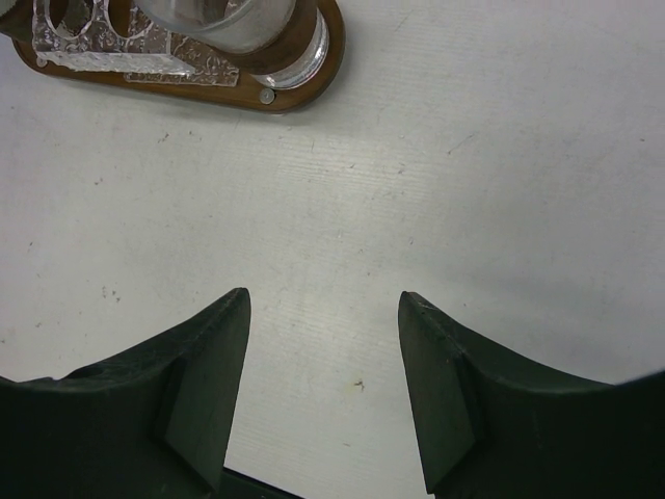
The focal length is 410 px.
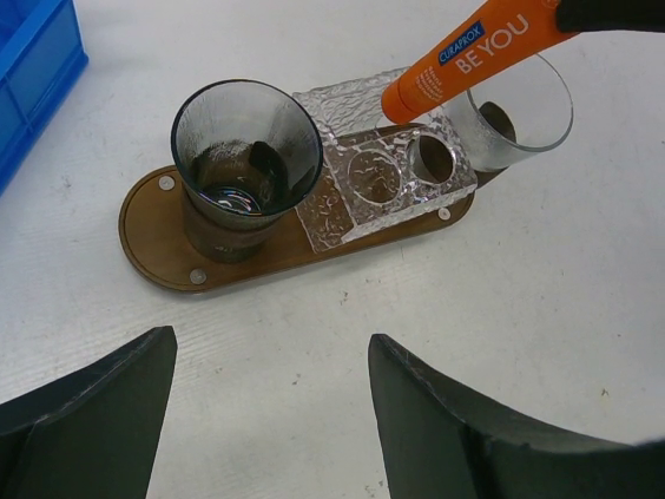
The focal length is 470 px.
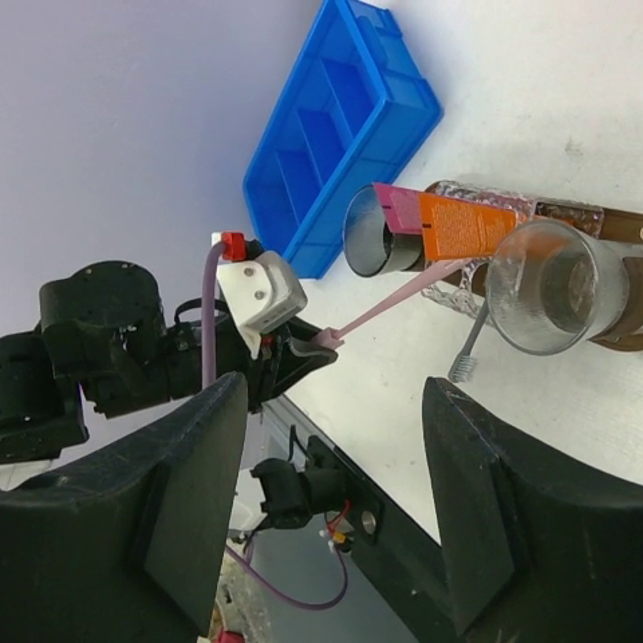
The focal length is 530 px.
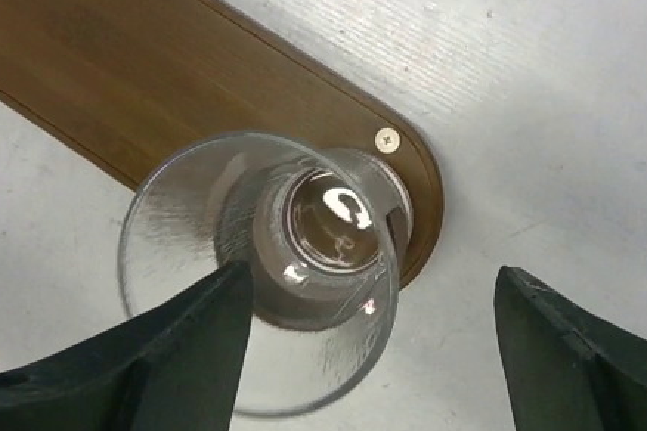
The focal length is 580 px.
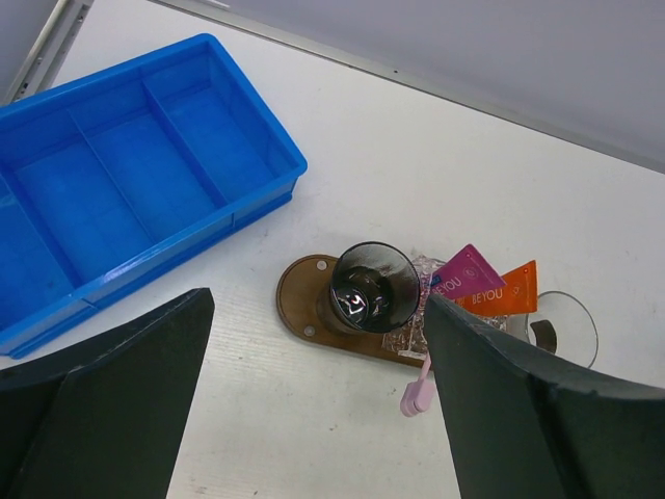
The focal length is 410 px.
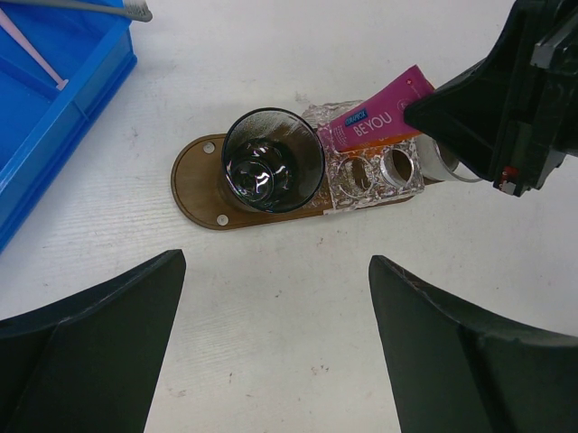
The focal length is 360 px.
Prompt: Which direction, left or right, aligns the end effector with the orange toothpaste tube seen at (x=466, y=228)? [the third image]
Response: Going by the photo, right.

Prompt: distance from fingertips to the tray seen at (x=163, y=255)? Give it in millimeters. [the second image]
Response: I'd put it at 206 mm.

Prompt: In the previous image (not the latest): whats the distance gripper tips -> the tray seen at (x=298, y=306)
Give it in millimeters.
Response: The fingertips are 303 mm from the tray seen at (x=298, y=306).

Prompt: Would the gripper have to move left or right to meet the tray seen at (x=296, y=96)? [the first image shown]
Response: The answer is left.

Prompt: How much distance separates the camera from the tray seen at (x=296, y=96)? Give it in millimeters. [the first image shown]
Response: The depth is 291 mm.

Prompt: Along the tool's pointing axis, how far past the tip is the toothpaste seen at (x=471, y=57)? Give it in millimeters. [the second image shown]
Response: 174 mm more.

